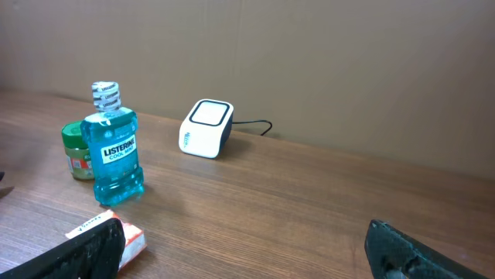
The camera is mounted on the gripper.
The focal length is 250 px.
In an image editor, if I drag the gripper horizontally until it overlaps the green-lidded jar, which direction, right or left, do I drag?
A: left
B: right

A

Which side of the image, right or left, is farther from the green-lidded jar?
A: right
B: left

A

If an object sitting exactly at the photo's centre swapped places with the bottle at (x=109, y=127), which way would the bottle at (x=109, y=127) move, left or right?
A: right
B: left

A

